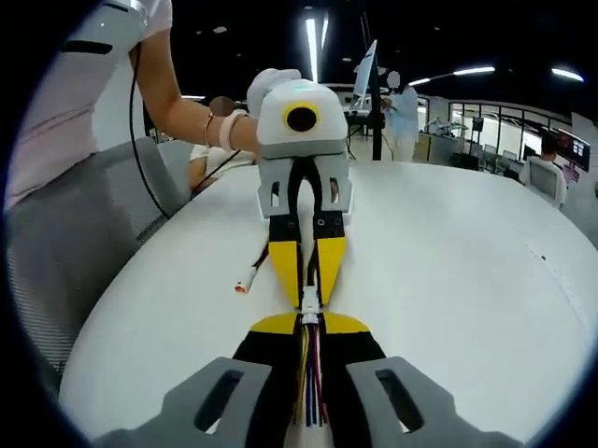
Question: camera distance: the point at (146, 274) less than the white connector at (310, 302)? (Y/N)
Answer: N

Question: How much is the distance from the point at (322, 129) to the white connector at (310, 302)?
Answer: 132 mm

Question: Any idea how far the point at (315, 329) is from the point at (456, 195)?
Answer: 389 mm

Question: Which is farther from the spot the photo was taken from, the point at (170, 363) or the point at (475, 229)?
Answer: the point at (475, 229)

Question: The point at (272, 112) is it farther from camera than the point at (456, 195)? (Y/N)
Answer: N

Question: Distance of the point at (315, 329) from camera < 70 mm? (Y/N)
Answer: N

Question: Along the viewing direction, how far away is the point at (322, 129)?
Answer: 144 mm

